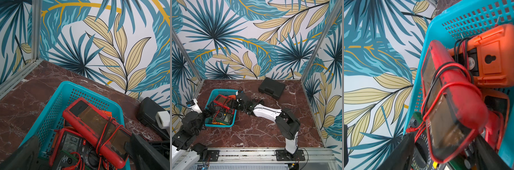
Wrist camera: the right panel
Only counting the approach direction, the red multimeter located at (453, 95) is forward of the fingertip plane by 0.011 meters.
